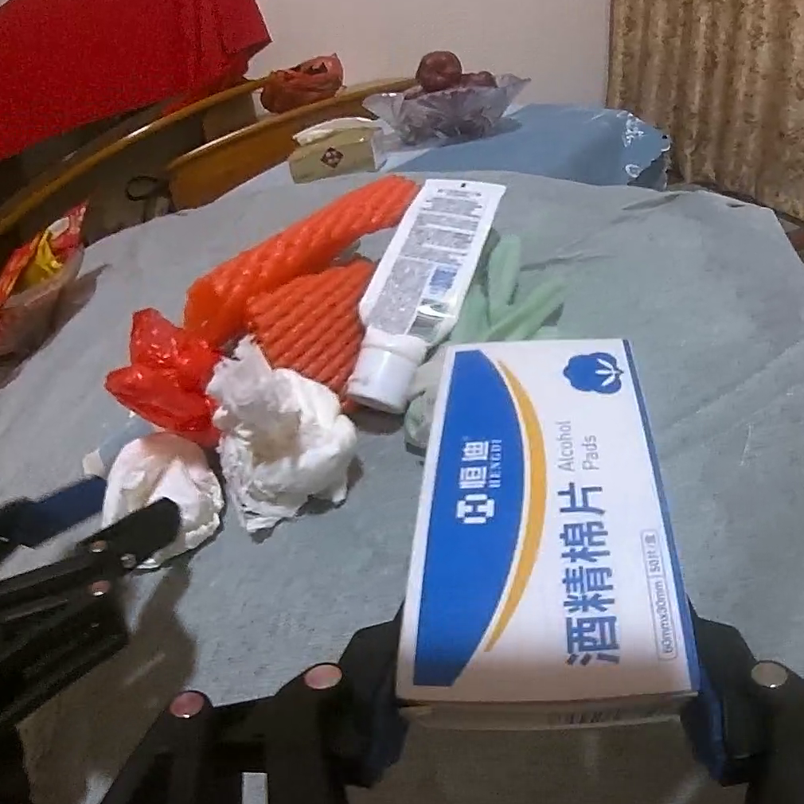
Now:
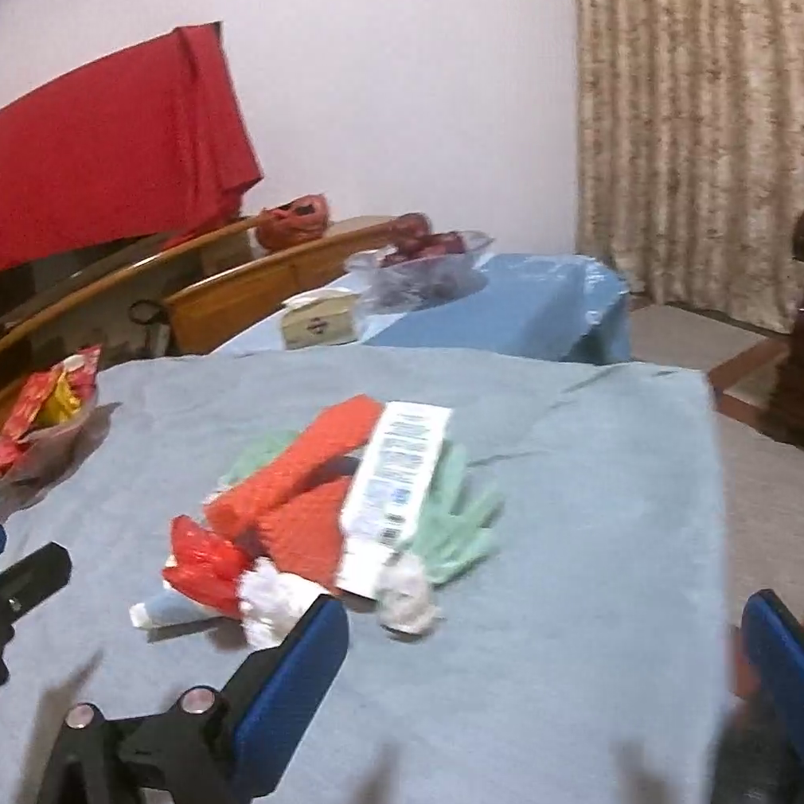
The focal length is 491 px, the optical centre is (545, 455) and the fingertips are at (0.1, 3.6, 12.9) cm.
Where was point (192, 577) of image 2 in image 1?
[145, 382]
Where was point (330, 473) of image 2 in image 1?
[348, 255]
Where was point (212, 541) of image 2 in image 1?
[182, 340]
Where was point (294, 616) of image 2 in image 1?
[282, 415]
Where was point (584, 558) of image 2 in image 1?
[679, 366]
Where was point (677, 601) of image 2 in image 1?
out of view
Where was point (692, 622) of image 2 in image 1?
out of view
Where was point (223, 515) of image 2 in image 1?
[200, 297]
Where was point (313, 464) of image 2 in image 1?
[325, 239]
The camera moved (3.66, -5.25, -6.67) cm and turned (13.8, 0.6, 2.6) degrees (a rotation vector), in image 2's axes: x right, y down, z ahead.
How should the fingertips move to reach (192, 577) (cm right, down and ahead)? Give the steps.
Match in image 1: (145, 382)
Lens distortion: too large to triangulate
Estimated depth ≈ 21.6 cm
Right of the camera ≈ -19.8 cm
Down from the camera ≈ 6.8 cm
From the fingertips = (right, down, depth) − fingertips = (-19.8, 6.8, 21.6) − (0.1, 3.6, 12.9) = (-19.9, 3.2, 8.7) cm
Would closing now pinch that exact spot? no
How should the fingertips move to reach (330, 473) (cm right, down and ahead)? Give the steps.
Match in image 1: (348, 255)
Lens distortion: too large to triangulate
Estimated depth ≈ 29.3 cm
Right of the camera ≈ -13.8 cm
Down from the camera ≈ 1.1 cm
From the fingertips = (right, down, depth) − fingertips = (-13.8, 1.1, 29.3) − (0.1, 3.6, 12.9) = (-13.9, -2.5, 16.4) cm
Would closing now pinch that exact spot? no
